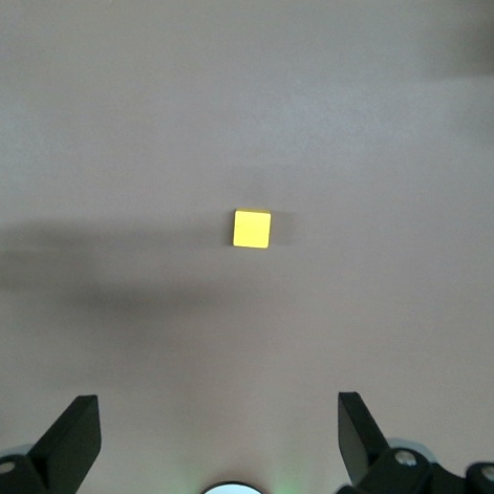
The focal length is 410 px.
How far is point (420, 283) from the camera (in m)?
0.627
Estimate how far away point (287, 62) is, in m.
0.564
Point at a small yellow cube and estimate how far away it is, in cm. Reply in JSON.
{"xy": [251, 222], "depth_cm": 56.2}
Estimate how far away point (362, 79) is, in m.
0.566
